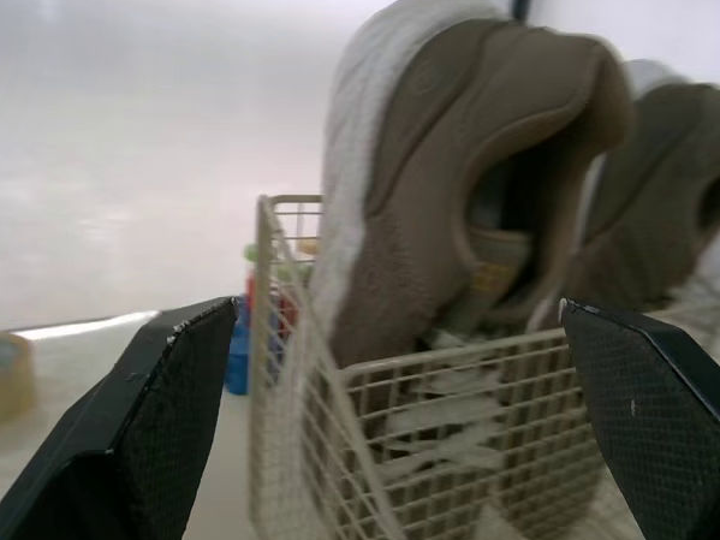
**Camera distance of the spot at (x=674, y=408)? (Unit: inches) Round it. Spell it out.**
three inches

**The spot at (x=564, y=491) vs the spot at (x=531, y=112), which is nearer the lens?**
the spot at (x=531, y=112)

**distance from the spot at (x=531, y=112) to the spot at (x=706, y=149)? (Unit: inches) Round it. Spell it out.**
five inches

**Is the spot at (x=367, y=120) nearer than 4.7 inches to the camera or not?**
no

